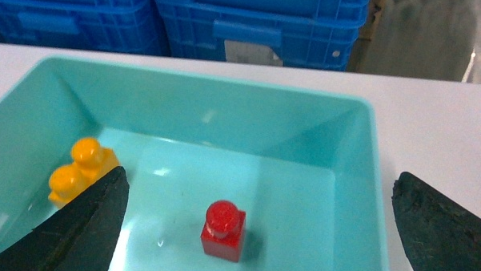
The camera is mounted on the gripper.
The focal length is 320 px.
**Question:** What up/down adjustment of the end effector, in its own frame, centers it on the red block seen at (222, 236)?
**Answer:** down 14.1 cm

**Question:** Compute the distance along the gripper's forward axis from the finger tips to the red block seen at (222, 236).
**Answer:** 8.8 cm

**Question:** How much more forward travel do the fingers need to be level with the yellow two-stud block seen at (94, 159)?
**Answer:** 15.2 cm

